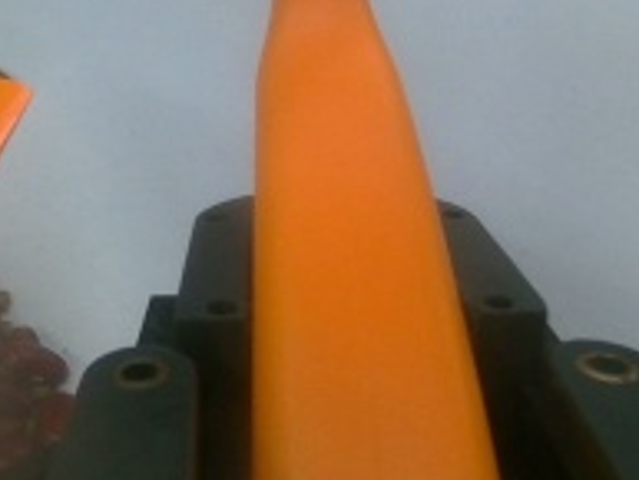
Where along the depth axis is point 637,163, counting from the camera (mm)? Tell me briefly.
The scene depth at point 637,163 is 187 millimetres.
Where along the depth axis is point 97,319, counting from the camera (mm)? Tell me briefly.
The scene depth at point 97,319 is 156 millimetres.
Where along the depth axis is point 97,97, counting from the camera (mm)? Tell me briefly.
The scene depth at point 97,97 is 210 millimetres.
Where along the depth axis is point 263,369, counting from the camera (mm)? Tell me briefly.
The scene depth at point 263,369 is 77 millimetres.
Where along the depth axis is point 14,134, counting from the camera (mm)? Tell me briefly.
The scene depth at point 14,134 is 199 millimetres.
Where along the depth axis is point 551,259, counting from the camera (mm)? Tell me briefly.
The scene depth at point 551,259 is 166 millimetres.
